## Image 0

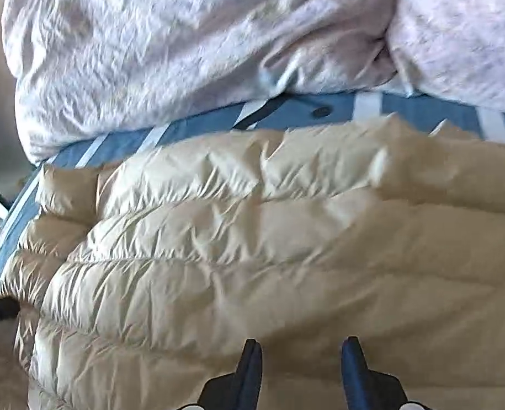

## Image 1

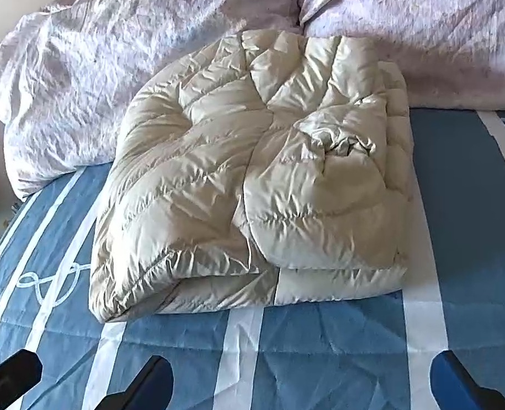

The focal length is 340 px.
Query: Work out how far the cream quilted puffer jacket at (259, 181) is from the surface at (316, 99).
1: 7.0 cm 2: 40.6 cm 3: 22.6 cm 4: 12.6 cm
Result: 4
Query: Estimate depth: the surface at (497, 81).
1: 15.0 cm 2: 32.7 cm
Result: 2
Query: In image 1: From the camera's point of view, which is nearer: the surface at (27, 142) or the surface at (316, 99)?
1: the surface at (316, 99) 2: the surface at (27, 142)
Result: 1
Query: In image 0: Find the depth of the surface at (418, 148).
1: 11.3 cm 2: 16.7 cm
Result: 2
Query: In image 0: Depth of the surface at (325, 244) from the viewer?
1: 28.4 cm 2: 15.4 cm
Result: 2
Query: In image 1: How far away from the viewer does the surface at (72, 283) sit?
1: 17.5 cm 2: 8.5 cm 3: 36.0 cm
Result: 3
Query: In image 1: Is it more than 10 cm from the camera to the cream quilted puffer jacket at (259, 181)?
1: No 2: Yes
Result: 2
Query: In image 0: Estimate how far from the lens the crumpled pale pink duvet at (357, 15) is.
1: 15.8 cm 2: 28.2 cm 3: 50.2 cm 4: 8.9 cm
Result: 2
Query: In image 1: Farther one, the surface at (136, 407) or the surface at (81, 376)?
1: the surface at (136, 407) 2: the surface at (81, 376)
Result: 2
